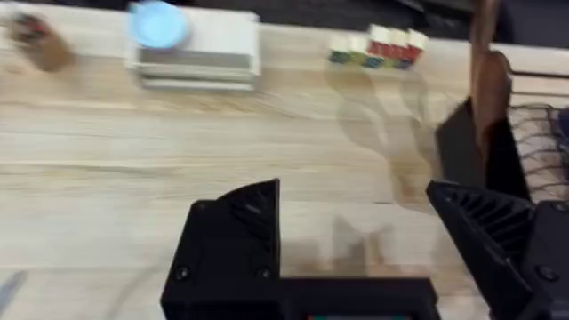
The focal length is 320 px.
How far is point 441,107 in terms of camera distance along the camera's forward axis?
0.568 m

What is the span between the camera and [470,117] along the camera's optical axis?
0.420m

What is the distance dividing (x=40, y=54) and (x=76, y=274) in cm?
30.8

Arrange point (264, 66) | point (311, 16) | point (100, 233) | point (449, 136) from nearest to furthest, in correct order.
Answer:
point (100, 233) → point (449, 136) → point (264, 66) → point (311, 16)

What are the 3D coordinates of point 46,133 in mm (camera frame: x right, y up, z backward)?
(-335, 42, -461)

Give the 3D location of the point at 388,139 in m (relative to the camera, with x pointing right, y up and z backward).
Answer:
(0.175, 0.040, -0.534)

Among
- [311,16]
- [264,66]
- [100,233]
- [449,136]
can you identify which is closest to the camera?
[100,233]

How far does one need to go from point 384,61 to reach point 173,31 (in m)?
0.346

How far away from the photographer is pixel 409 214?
49.7 cm

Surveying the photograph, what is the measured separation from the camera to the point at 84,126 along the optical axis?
1.548 ft

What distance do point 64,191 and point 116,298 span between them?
16.1 centimetres

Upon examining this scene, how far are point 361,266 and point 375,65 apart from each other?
0.339 metres

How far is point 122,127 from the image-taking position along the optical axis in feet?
1.572

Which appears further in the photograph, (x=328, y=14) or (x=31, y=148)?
(x=328, y=14)

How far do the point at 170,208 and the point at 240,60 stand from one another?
0.239m

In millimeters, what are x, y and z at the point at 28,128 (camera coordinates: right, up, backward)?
(-361, 50, -460)

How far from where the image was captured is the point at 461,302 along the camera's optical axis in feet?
1.526

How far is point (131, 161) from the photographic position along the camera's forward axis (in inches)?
18.34

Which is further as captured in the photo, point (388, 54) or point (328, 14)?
point (328, 14)

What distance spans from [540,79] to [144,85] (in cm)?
72.2

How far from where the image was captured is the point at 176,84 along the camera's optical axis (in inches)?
19.66

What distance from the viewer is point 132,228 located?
1.439 ft

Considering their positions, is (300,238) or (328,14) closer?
(300,238)
